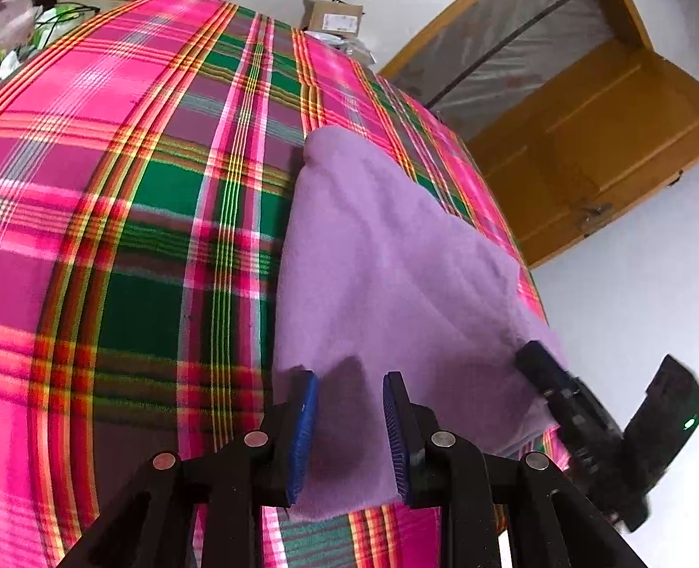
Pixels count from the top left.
Q: Which of these two is further from the camera: point (339, 436), point (274, 316)?
A: Point (274, 316)
Q: How far is point (285, 263) from point (367, 552)? Answer in centimeters.
A: Around 15.6 centimeters
Q: Looking at this photo, what's the depth of point (268, 44)? Answer in centimeters.
A: Around 32.1 centimeters
Q: How far does the camera sit from point (390, 560)? Answer in centimeters.
A: Around 11.4 centimeters
Q: Determine the distance from point (268, 44) to point (390, 560). Answer in centimeters.
A: Around 54.0 centimeters
Q: Estimate the distance between the camera and point (285, 263). Answer in centimeters.
A: Around 15.1 centimeters
Q: How far does the camera sit from point (382, 506)? Answer in centimeters.
A: Around 13.2 centimeters
Q: Give me the depth of point (367, 552). Answer in centimeters.
A: Around 11.2 centimeters
